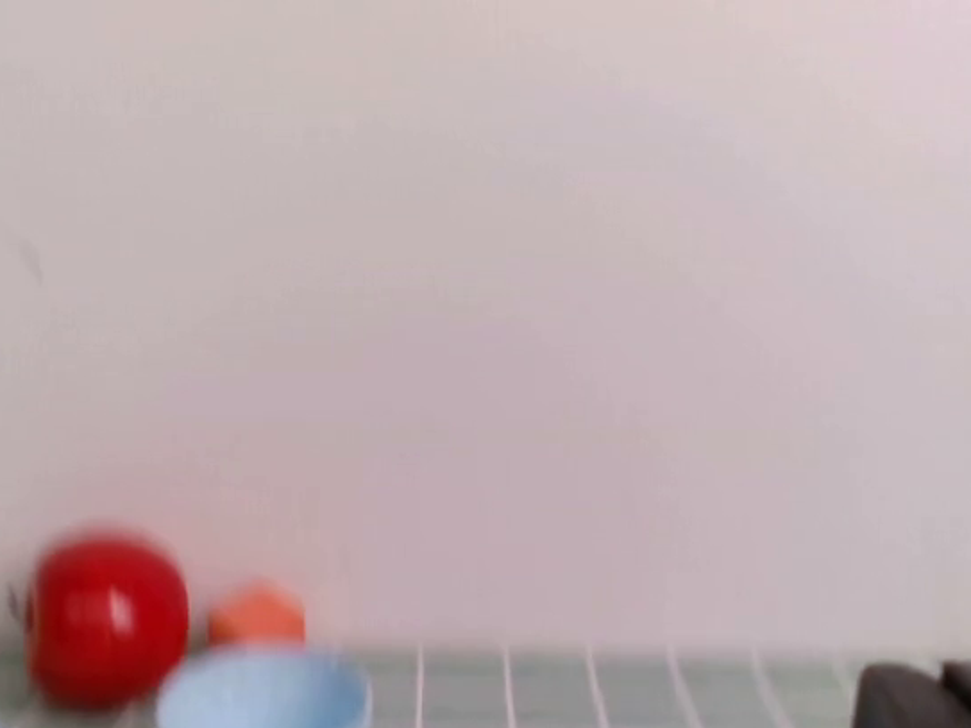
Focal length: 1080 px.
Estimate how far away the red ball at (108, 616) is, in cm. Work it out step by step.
Actual size ≈ 8.8 cm
Edge pixels: (108, 533), (108, 711)
Apparent size = 711 - 533 = 178 px
Distance from the camera = focal length · actual size / apparent size = 1080 · 8.8 / 178 = 53.4 cm
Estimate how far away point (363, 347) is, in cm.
57.0
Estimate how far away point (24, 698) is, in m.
0.558
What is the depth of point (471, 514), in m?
0.612
